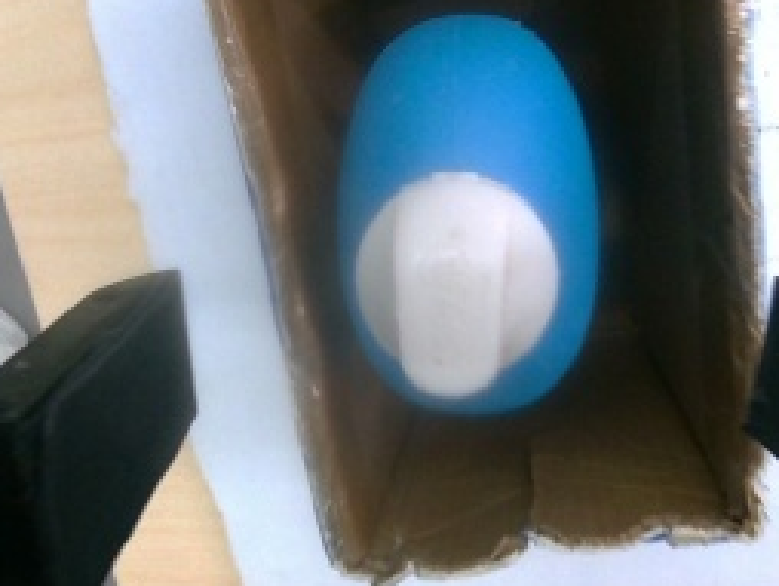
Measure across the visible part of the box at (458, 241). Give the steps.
Actual span ≈ 9.6 cm
Edge pixels: (269, 251), (753, 226)
Apparent span = √((753 − 269)² + (251 − 226)²) = 485 px
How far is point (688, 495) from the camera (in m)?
0.148
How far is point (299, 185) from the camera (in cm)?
15.1
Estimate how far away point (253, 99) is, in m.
0.135
